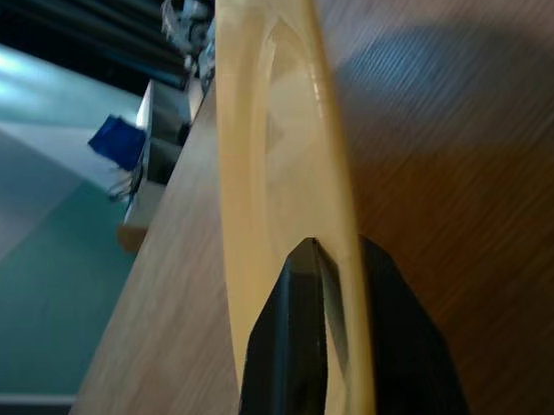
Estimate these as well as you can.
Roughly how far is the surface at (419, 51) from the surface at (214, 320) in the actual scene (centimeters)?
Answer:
Approx. 21.1 cm.
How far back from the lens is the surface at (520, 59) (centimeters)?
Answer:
Approx. 11.8 cm.
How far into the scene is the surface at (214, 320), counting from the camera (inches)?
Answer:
Approx. 11.1 in.
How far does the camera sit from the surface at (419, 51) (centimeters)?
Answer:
Approx. 16.2 cm.
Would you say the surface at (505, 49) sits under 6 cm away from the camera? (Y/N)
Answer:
N.
